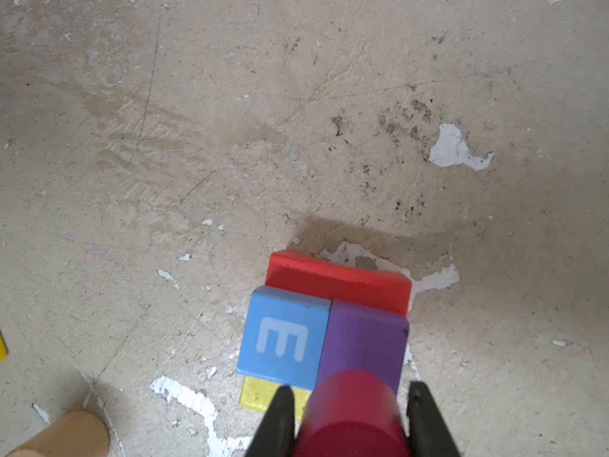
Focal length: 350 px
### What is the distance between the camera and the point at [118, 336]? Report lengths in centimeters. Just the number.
19.2

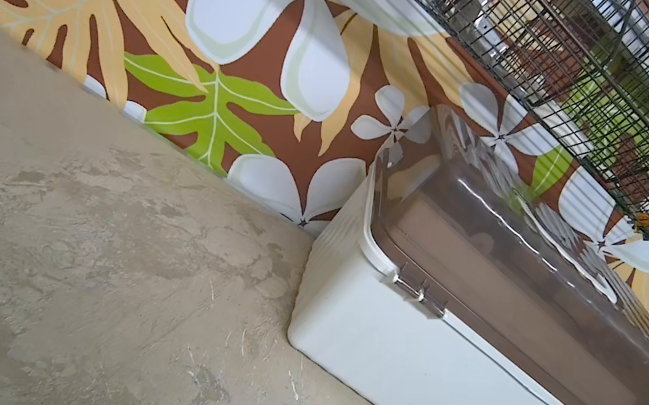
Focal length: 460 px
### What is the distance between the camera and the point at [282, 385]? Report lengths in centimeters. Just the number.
38.3

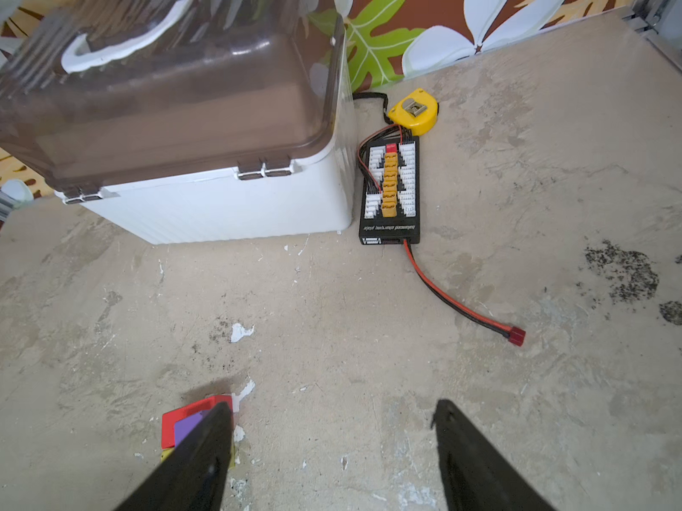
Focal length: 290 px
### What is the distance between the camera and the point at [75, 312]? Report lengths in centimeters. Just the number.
41.4

